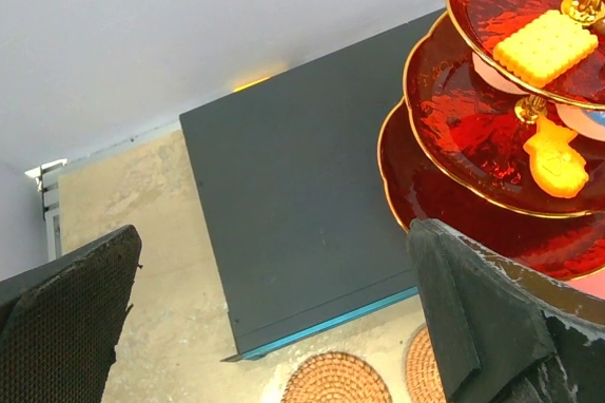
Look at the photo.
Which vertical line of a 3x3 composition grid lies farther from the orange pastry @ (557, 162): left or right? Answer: left
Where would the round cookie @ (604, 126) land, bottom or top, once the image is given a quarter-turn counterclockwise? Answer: top
